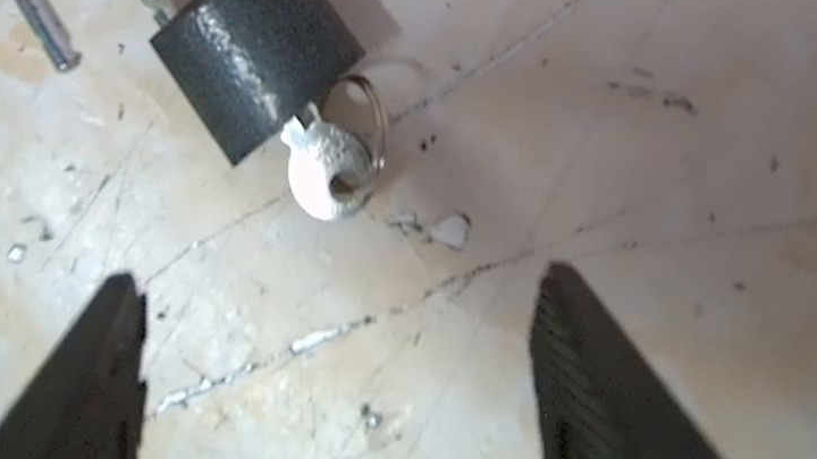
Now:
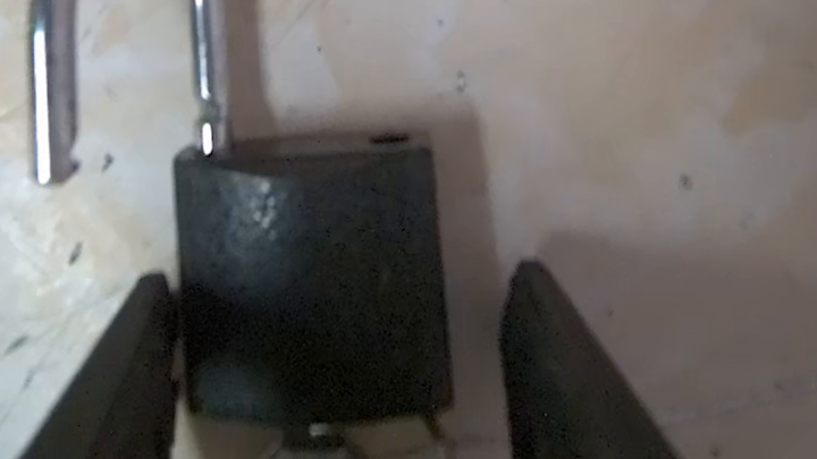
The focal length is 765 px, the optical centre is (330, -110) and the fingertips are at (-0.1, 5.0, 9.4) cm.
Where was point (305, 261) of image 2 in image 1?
[236, 35]
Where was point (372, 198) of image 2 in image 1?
out of view
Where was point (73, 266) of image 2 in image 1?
[122, 120]
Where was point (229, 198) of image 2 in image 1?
[184, 33]
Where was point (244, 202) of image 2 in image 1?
[191, 29]
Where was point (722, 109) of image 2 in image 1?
out of view
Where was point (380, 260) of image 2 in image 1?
[272, 6]
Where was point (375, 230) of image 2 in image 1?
out of view
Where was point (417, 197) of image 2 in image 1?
out of view
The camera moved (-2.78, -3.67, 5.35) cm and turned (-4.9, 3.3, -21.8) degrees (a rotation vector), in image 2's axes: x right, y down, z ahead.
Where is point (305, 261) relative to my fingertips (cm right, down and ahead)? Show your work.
In image 1: (236, 35)
Lens distortion: small
Corrected for the turn = (236, 35) rotated by (4.9, -3.3, 21.8) degrees = (158, -83)
Disparity in y = -83 − 261 = -344 px
Pixels from centre = -83 − (-110) = 27 px
Depth = (focal length × move down − pixels from centre × move ahead) / disparity = (765 × (-3.67) − 27 × 5.35) / (-344) = (-2807.55 − 144.45) / (-344) = -2952 / (-344) = 8.6 cm
Right of the camera ≈ -0.3 cm
Down from the camera ≈ 3.9 cm
Offset = (right, down, depth) − fingertips = (-0.3, 3.9, 8.6) − (-0.1, 5.0, 9.4) = (-0.2, -1.1, -0.8) cm
Would the fingertips close on that exact spot? maybe
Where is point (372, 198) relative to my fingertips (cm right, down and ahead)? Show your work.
In image 1: out of view, so can't triangulate
Depth by eye ≈ 8.8 cm
Right of the camera ≈ 0.5 cm
Down from the camera ≈ 3.3 cm
Offset = (right, down, depth) − fingertips = (0.5, 3.3, 8.8) − (-0.1, 5.0, 9.4) = (0.6, -1.7, -0.6) cm
Would the fingertips close on that exact spot? maybe
